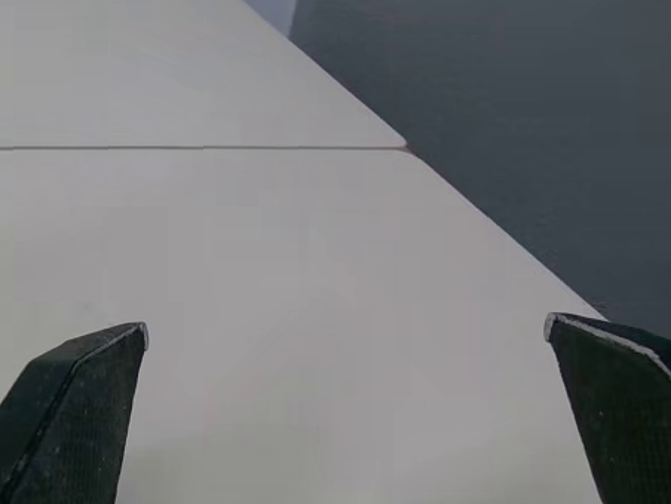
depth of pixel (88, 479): 7.2 cm
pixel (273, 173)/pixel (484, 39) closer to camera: pixel (273, 173)
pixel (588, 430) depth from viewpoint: 9.0 cm
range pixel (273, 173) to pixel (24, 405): 20.6 cm
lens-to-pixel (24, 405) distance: 6.6 cm
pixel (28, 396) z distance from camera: 6.7 cm
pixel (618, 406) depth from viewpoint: 8.2 cm
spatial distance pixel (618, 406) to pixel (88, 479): 7.2 cm
